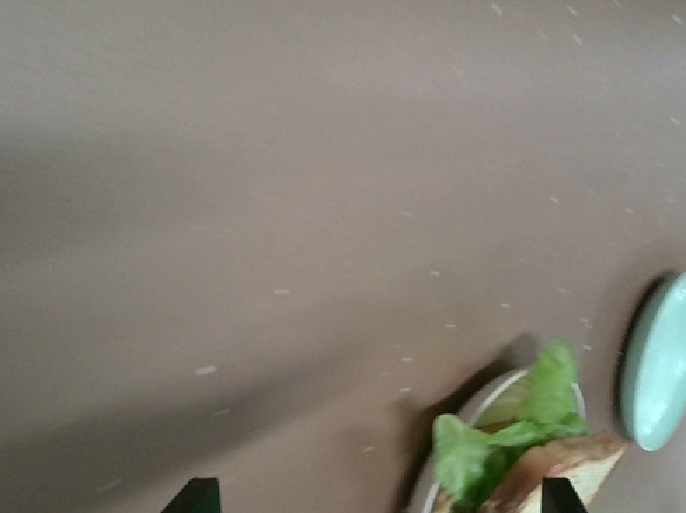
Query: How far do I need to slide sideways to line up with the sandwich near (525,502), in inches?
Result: right: 2.7
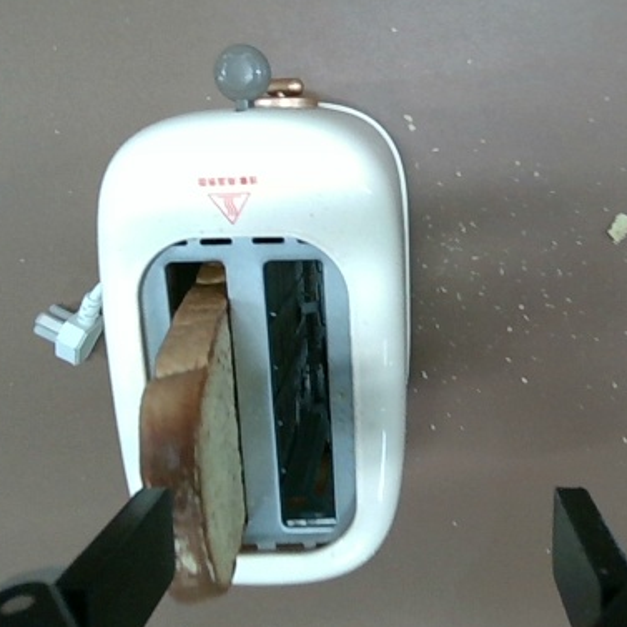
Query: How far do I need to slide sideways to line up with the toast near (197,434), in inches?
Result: left: 2.4
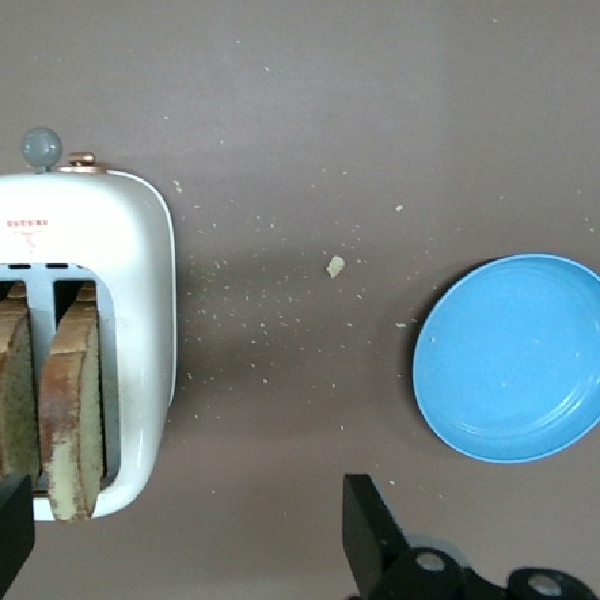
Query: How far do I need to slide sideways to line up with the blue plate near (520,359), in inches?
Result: right: 11.3
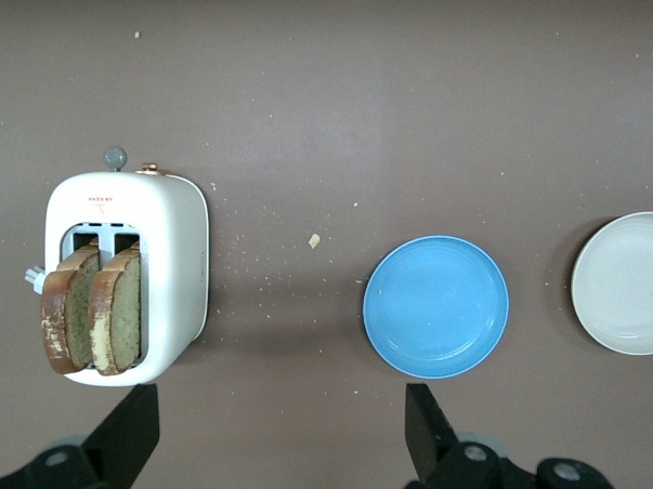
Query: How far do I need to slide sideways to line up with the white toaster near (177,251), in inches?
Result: left: 5.1
